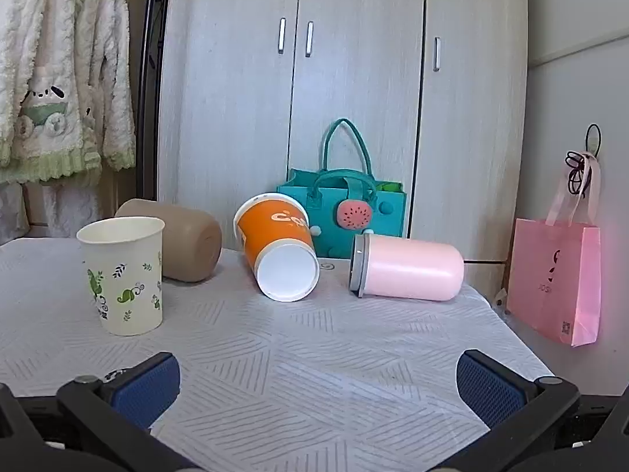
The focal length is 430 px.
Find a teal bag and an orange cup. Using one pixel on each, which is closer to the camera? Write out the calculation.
Teal bag: at (345, 202), depth ≈ 94.2 cm
Orange cup: at (271, 223), depth ≈ 42.7 cm
Compare the depths: 42.7 < 94.2
Closer: orange cup
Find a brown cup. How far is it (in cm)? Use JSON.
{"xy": [190, 234], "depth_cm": 40.4}
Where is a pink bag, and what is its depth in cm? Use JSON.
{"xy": [554, 289], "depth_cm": 89.0}
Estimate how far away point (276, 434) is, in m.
0.221
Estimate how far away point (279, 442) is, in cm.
21.4
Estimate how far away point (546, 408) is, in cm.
7.2
